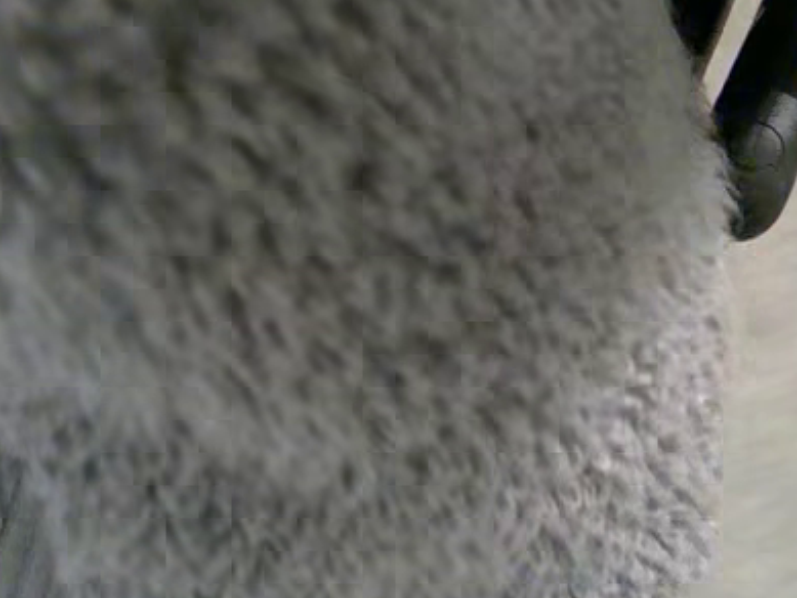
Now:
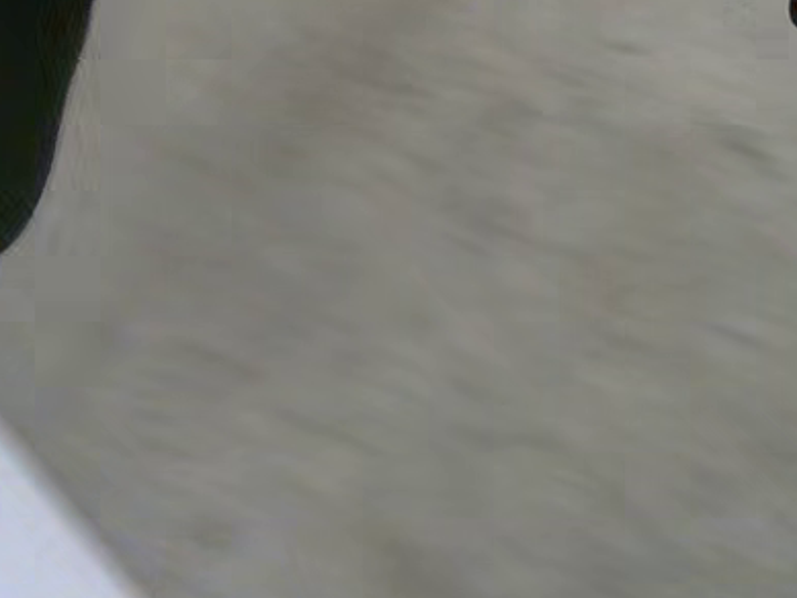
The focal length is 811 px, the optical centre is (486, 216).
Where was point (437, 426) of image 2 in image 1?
[782, 465]
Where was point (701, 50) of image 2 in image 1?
out of view
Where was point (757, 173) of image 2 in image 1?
out of view
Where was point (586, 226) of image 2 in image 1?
out of view
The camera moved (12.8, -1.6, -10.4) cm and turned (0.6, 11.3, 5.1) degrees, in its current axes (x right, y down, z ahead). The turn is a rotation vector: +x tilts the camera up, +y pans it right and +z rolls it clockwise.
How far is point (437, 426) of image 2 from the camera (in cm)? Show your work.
Same point in image 1: (782, 465)
Lens distortion: small
Without the rotation = (782, 465) rotated by (-0.6, -11.3, -5.1) degrees = (632, 442)
Shift in x = 632 − 437 = 195 px
Pixels from centre = 632 − 486 = 146 px
Depth = (focal length × move right − pixels from centre × move ahead) ÷ shift = (811 × 12.8 − 146 × (-10.4)) ÷ 195 = (10380.8 − (-1518.4)) ÷ 195 = 11899.2 ÷ 195 = 61.0 cm
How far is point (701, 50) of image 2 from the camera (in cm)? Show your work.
Same point in image 1: out of view, so can't triangulate
Depth ≈ 65.9 cm
